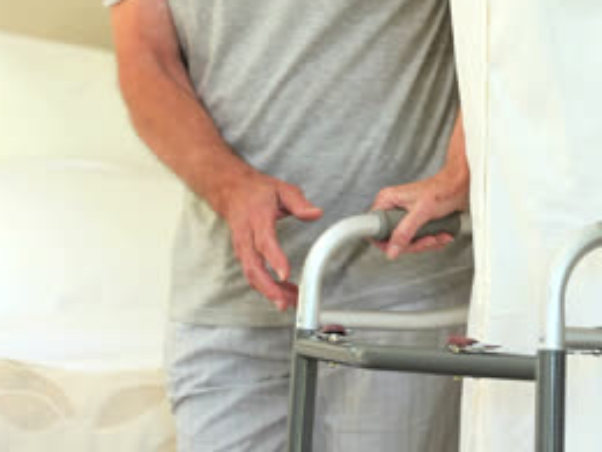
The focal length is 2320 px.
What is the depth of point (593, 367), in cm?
231.5
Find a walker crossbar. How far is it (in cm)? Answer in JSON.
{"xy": [420, 360], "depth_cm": 225.5}
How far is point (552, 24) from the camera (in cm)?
232.0
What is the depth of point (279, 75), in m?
2.79
